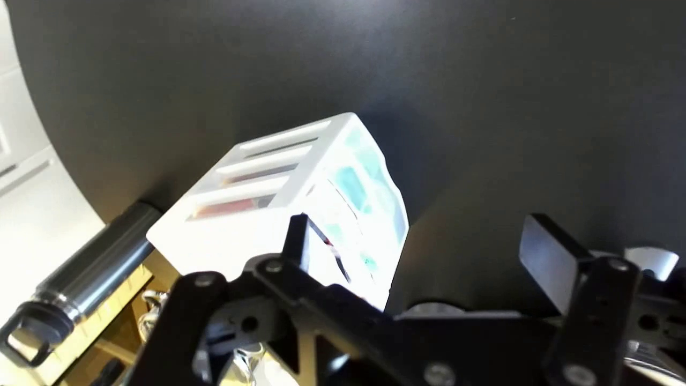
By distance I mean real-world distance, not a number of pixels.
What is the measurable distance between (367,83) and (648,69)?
9.90 inches

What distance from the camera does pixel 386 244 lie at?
44.1cm

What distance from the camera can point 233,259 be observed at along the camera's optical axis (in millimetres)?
376

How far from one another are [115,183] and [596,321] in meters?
0.77

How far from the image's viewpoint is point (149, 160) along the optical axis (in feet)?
2.07

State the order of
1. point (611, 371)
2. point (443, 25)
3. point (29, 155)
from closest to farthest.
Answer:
point (611, 371)
point (443, 25)
point (29, 155)

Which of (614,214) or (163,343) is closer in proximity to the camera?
(163,343)

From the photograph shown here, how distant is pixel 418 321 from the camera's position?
0.10 m

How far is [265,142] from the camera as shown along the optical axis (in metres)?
0.52

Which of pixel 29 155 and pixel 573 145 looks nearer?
pixel 573 145

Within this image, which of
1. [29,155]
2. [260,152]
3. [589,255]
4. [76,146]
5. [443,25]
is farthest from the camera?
[29,155]

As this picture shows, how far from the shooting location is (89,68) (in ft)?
1.83

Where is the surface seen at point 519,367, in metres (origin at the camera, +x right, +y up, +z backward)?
(0.036, -0.036, -0.081)

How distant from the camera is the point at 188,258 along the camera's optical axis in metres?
0.40

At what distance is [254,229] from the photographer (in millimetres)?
337

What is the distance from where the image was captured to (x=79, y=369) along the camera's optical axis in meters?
1.96

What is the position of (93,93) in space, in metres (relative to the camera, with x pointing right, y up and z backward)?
(-0.374, 0.150, -0.585)

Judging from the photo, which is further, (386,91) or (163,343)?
(386,91)

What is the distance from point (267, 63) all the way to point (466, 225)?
12.23 inches

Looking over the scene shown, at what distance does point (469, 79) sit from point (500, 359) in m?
0.35

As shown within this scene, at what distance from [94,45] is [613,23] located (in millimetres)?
596

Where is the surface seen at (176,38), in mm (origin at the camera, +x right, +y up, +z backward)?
(-206, 188, -478)

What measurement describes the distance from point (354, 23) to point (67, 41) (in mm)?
418
